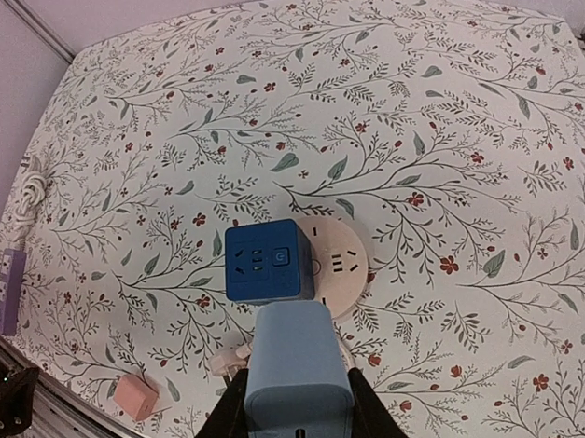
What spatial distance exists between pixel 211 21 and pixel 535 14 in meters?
0.582

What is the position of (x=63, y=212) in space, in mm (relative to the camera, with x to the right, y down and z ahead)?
(-384, -10, 442)

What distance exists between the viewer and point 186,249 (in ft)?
1.176

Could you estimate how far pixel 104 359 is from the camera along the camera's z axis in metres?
0.340

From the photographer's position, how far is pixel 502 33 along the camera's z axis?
1.154ft

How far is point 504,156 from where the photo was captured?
0.300 metres

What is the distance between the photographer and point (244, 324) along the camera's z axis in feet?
1.029

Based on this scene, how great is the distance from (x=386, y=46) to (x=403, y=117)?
0.130 metres

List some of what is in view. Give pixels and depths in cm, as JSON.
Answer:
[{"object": "blue cube socket", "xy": [266, 261], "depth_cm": 23.6}, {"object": "pale blue plug", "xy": [294, 356], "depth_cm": 7.6}]

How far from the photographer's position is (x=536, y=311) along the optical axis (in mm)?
243

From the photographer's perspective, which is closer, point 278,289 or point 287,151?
point 278,289

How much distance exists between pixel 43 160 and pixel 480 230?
2.476 feet

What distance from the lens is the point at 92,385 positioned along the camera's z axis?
0.332 m

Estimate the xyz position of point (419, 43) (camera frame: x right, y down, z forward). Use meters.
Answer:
(0.177, -0.246, 0.376)

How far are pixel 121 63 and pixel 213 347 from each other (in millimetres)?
576

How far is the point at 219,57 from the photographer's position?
45.7cm

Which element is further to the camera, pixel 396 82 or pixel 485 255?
pixel 396 82

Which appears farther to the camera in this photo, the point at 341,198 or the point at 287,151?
the point at 287,151
